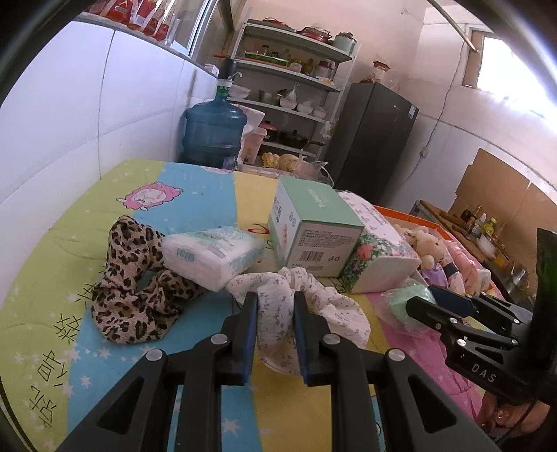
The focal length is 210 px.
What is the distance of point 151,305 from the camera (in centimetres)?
12.0

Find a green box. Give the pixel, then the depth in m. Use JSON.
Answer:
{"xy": [313, 226], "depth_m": 0.169}

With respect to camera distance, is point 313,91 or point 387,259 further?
point 313,91

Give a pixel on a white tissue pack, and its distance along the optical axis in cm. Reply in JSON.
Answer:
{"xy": [212, 254], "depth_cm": 12.9}

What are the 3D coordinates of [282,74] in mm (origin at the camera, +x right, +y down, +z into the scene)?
(54, -1494, 1453)

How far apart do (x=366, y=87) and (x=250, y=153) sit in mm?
1267

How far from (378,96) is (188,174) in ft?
6.008

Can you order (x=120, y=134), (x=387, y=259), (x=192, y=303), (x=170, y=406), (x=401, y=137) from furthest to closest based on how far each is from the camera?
(x=401, y=137) > (x=120, y=134) > (x=387, y=259) > (x=192, y=303) > (x=170, y=406)

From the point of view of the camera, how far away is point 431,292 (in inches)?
6.44

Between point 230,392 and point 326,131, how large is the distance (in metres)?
1.959

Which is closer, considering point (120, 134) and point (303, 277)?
point (303, 277)

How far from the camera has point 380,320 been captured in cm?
18.5

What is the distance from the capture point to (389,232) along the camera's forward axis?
0.685 ft

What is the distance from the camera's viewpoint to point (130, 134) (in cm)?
33.3

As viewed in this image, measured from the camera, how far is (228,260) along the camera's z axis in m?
0.132

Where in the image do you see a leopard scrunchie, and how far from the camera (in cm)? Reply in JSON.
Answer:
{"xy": [132, 289], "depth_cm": 12.3}

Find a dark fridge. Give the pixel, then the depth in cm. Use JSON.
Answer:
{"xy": [376, 139], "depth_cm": 160.6}

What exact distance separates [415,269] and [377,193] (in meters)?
2.054

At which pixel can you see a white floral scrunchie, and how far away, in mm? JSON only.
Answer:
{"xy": [346, 320], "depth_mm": 109}

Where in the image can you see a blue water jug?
(214,136)

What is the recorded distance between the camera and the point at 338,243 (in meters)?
0.185

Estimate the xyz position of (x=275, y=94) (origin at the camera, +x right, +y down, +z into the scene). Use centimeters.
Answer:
(-1.1, -131.0, 155.6)

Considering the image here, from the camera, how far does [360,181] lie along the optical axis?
1.871 metres
